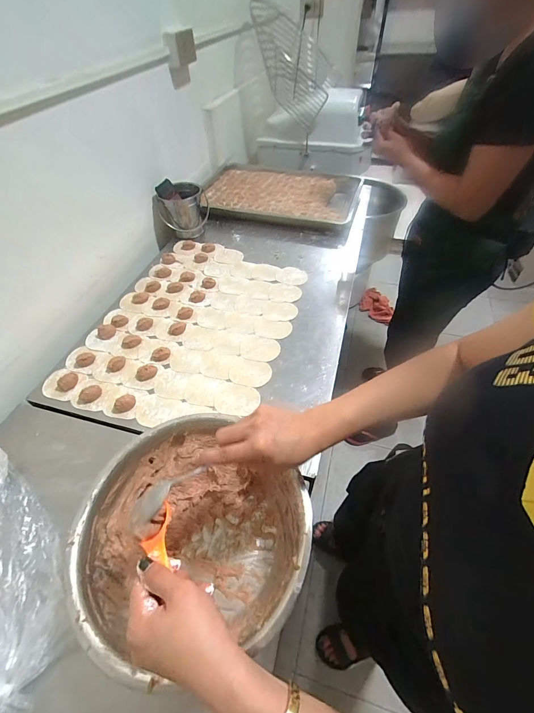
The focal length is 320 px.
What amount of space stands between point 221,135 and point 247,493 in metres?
1.362

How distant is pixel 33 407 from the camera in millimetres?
647

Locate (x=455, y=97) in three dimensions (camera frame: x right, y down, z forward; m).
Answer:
(1.230, -1.691, 2.045)

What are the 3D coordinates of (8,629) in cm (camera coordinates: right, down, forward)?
(-31.9, 33.6, 39.8)

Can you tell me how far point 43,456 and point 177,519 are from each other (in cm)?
31.4

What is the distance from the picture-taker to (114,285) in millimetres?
850

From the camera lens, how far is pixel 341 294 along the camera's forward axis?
834mm

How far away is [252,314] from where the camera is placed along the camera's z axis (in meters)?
0.797

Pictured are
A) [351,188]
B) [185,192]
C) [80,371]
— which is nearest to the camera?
[80,371]

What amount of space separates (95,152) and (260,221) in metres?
0.512

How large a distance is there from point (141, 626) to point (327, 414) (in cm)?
25.0

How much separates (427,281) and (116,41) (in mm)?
1379

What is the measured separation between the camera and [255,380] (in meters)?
0.670

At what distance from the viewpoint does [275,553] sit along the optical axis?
0.465 meters

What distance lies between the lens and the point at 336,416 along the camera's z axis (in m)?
0.368

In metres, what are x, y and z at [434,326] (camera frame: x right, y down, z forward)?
(0.569, -0.103, 1.070)

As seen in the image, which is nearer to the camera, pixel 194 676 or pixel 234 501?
pixel 194 676

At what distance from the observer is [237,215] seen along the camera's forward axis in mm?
1069

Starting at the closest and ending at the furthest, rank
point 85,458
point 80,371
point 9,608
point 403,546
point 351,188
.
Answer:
point 403,546 < point 9,608 < point 85,458 < point 80,371 < point 351,188

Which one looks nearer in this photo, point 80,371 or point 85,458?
point 85,458

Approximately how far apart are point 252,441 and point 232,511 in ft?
0.783

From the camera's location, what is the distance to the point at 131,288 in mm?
892

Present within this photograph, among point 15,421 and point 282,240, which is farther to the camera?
point 282,240
